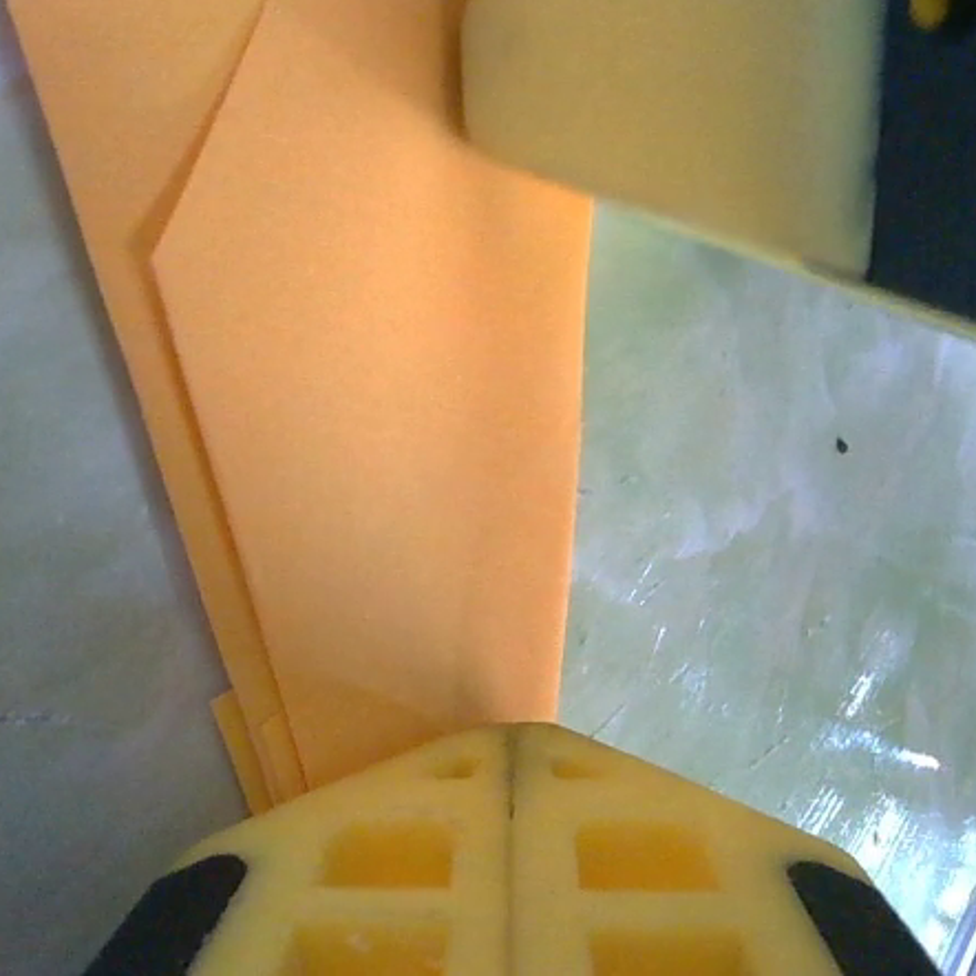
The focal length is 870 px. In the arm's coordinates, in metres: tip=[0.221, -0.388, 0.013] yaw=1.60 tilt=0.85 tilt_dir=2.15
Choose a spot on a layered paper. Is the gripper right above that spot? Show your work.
Layered paper: at (374, 358)
Where the gripper would land: (511, 716)
Gap right in the picture ≈ -0.019 m
Gap up in the picture ≈ 0.039 m
Picture right, in the arm's axes = (cos(yaw), sin(yaw)) = (cos(1.60), sin(1.60)) = (-0.029, 1.000)
Picture up, in the arm's axes = (-sin(yaw), cos(yaw)) = (-1.000, -0.029)
Move = gap right × picture right + gap up × picture up = -0.019 × (-0.029, 1.000) + 0.039 × (-1.000, -0.029) = (-0.038, -0.020) m
New position = tip + move = (0.221, -0.388) + (-0.038, -0.020) = (0.183, -0.408) m
Distance to move = √((-0.038)² + (-0.020)²) = 0.043 m
Lined up (within 0.02 m)? 0.043 ≥ 0.02, so no
